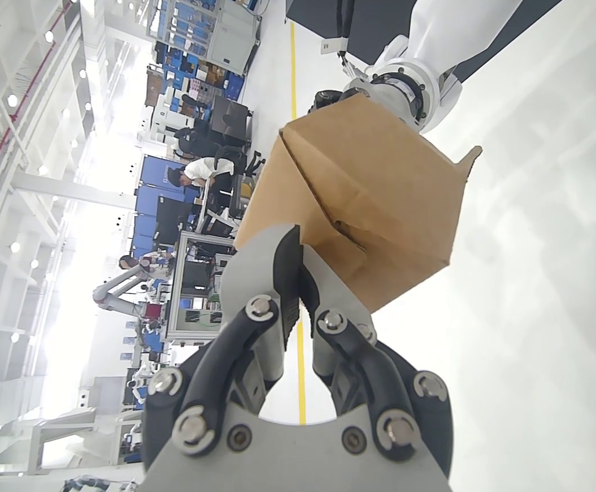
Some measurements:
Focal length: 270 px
A string stretched from the spot at (40, 387) to the spot at (266, 0) would measure 10.24 metres.
The picture puts the spot at (4, 267) at a depth of 5.68 metres.
In the depth comparison of the spot at (5, 211) and the spot at (305, 99), the closer one is the spot at (305, 99).
The depth at the spot at (40, 387) is 6.14 metres.
Depth comparison of the spot at (266, 0) and the spot at (43, 253): the farther is the spot at (43, 253).
